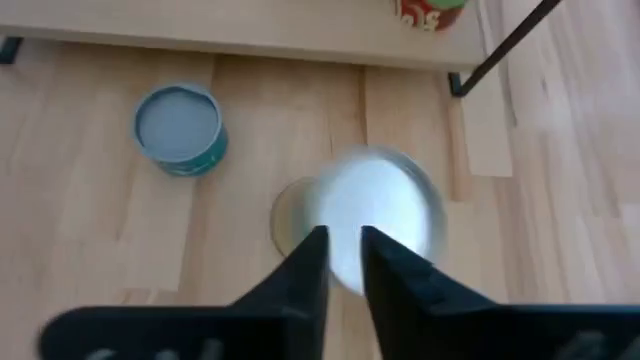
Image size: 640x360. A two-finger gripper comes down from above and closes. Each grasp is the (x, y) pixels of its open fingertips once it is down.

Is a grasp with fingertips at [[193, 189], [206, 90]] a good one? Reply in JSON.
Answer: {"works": true}

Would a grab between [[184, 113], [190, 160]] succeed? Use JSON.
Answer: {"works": false, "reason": "too_narrow"}

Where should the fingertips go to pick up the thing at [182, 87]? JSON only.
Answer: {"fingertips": [[136, 163], [234, 112]]}

